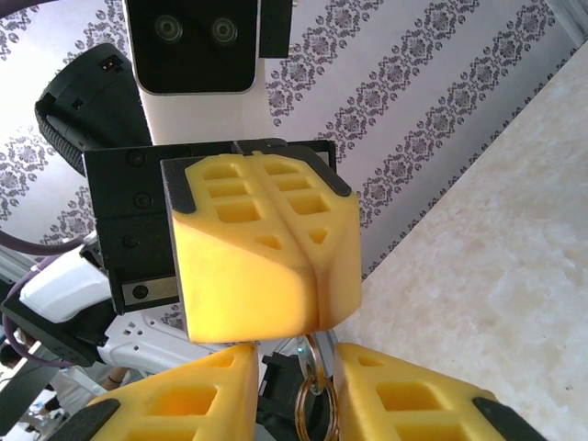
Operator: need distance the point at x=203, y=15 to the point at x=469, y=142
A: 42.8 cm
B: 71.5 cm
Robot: B
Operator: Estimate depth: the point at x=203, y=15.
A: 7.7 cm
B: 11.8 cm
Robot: B
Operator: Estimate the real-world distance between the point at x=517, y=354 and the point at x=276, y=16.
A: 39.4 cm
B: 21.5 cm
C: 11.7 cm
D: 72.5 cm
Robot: A
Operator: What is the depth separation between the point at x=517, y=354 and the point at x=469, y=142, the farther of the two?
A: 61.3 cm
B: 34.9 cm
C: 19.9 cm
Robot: B
